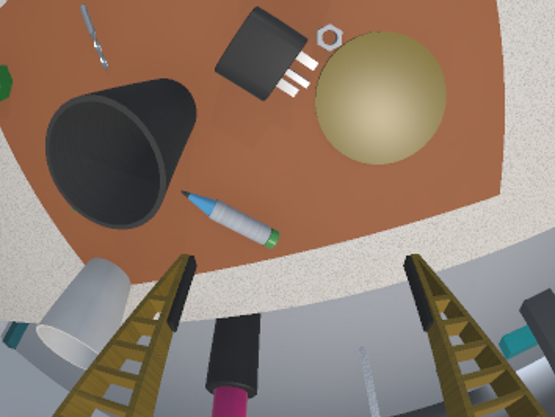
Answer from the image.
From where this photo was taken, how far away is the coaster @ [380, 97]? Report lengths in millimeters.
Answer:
Seen from the camera, the coaster @ [380, 97] lies at a depth of 192 millimeters.
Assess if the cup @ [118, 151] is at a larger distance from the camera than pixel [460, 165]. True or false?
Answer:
false
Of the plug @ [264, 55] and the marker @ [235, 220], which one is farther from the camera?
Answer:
As for the marker @ [235, 220] and the plug @ [264, 55], the farther away is the marker.
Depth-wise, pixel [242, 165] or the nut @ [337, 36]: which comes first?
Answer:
Looking at pixel [242, 165] and the nut @ [337, 36], the camera sits closer to the nut @ [337, 36].
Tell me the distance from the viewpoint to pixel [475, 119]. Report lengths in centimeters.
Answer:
Pixel [475, 119] sits 20.0 centimeters from the camera.
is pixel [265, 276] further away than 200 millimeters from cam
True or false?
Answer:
true
